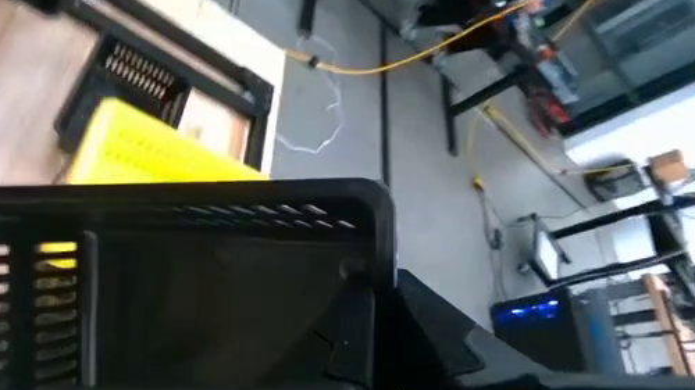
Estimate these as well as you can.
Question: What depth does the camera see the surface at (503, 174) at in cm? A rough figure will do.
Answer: 393 cm.

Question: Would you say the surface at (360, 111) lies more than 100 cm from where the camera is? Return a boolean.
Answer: True

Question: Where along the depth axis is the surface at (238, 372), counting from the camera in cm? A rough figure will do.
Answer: 16 cm.

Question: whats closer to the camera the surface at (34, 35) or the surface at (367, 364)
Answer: The surface at (367, 364).

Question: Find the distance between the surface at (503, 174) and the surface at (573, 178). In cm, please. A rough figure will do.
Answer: 188 cm.

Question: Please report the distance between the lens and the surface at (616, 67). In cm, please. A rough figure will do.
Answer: 450 cm.

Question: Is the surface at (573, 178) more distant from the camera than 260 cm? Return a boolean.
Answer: True

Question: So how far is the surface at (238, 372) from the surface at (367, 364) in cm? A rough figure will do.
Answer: 11 cm.

